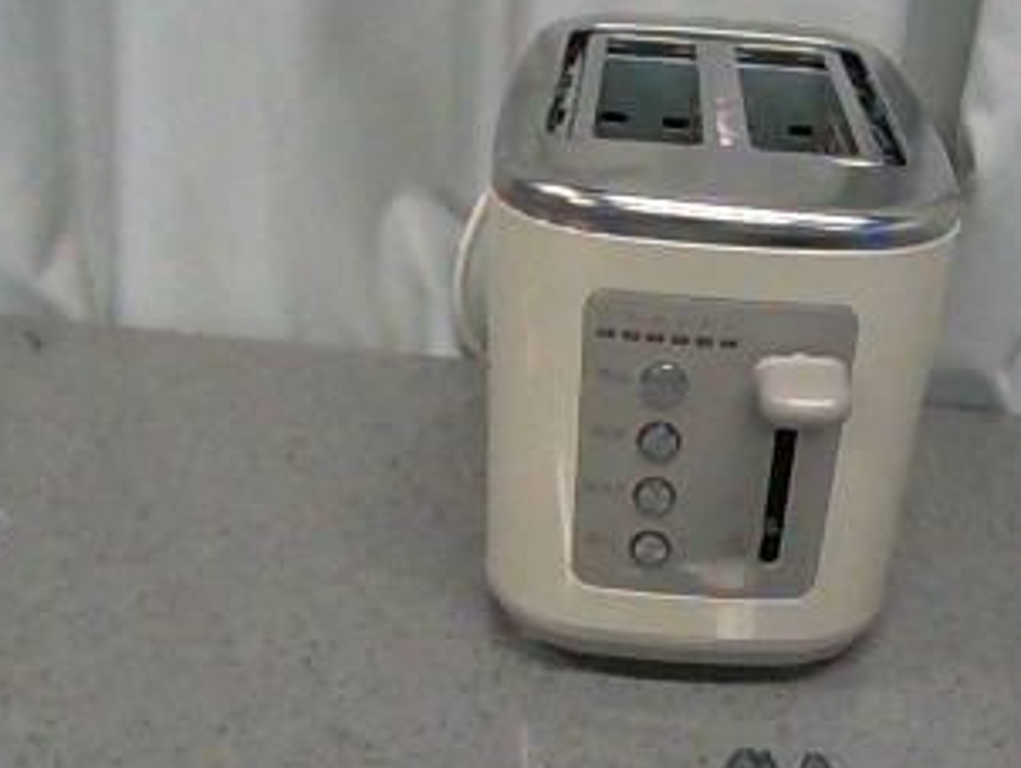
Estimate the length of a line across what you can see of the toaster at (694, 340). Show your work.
Physical span ~ 14.6 cm
Edge pixels: (487, 325), (932, 359)
Span in pixels = sqrt((932 - 487)**2 + (359 - 325)**2) = 446 px
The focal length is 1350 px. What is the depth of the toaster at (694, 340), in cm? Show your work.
Distance = focal length * physical span / span in pixels = 1350 * 14.6 / 446 = 44.2 cm
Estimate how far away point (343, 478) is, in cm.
61.5
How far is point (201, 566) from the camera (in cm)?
55.2
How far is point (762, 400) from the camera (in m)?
0.416
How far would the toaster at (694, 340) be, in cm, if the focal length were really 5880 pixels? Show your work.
Distance = focal length * physical span / span in pixels = 5880 * 14.6 / 446 = 192.5 cm
